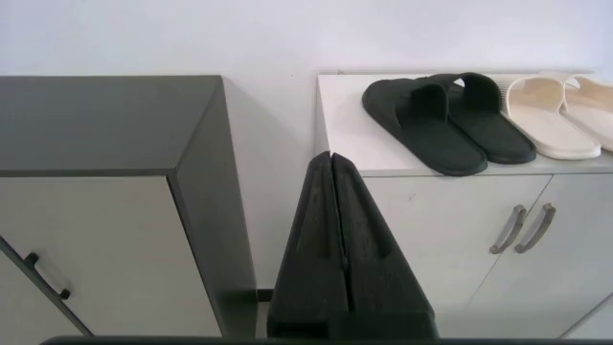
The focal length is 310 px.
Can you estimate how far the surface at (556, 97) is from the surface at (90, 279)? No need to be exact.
66 centimeters
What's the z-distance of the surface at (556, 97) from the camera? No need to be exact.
38 centimeters
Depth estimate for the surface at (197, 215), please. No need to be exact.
38 centimeters
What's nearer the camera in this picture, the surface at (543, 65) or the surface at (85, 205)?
the surface at (85, 205)
